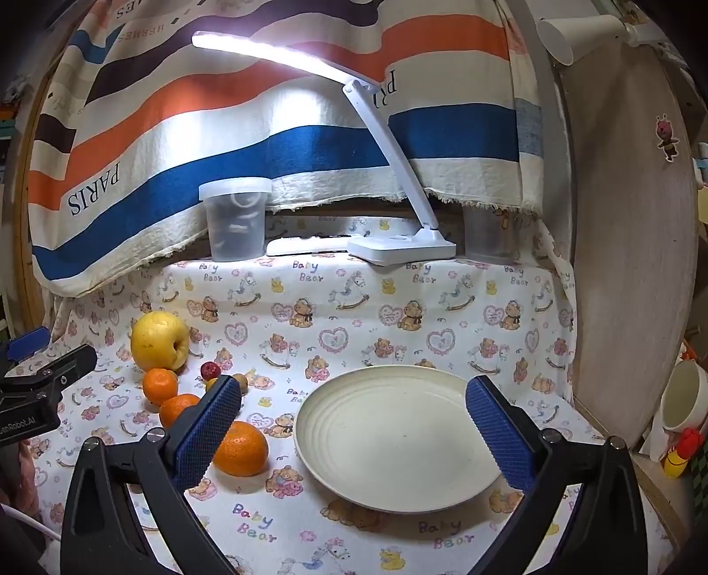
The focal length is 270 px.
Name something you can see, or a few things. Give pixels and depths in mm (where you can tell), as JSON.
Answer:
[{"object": "cream plate", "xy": [398, 437], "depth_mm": 223}, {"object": "orange", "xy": [241, 447], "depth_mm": 167}, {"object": "cup", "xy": [683, 400]}, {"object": "wooden panel", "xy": [632, 265]}]

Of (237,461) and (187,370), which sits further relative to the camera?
(187,370)

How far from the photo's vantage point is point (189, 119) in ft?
0.87

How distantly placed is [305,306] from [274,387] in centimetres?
10.7

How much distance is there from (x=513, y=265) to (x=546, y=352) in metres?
0.13

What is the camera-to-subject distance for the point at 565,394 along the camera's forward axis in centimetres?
26.6

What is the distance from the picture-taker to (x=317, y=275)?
1.029 ft

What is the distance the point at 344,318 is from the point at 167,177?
30.7 centimetres

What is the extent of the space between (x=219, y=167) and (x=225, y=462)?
1.263 ft

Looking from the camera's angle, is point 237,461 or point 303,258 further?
point 303,258

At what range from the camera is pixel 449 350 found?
31.5 cm

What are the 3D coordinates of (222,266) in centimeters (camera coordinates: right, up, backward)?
(-16.8, 4.0, -31.6)

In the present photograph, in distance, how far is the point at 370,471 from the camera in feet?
0.61

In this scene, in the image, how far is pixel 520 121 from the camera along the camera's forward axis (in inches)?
7.81

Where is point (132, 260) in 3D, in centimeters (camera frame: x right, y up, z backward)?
(-31.2, 5.3, -28.5)

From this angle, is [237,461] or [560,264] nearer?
[237,461]

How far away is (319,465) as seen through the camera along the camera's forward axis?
18.4cm

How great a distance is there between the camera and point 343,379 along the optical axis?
0.948 ft
